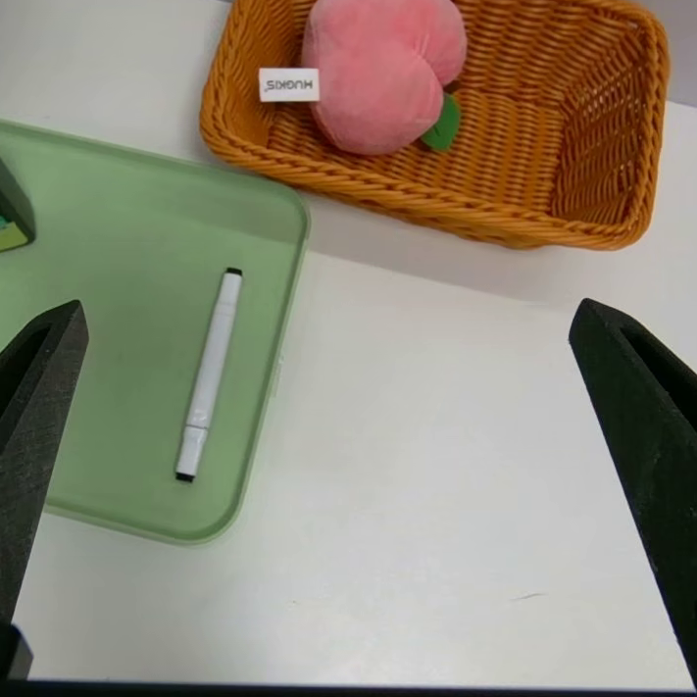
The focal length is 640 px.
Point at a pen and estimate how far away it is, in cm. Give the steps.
Pixel: (229, 288)
Endpoints: (183, 481), (236, 269)
Size in pixels = √((236 − 183)² + (481 − 269)²) = 219 px
Physical size ≈ 15.2 cm
Depth = focal length × physical size / size in pixels = 640 × 15.2 / 219 = 44.4 cm
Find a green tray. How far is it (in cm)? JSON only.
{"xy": [151, 220], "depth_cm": 48.1}
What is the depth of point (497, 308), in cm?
47.3
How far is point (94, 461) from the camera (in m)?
0.43
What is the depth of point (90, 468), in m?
0.43
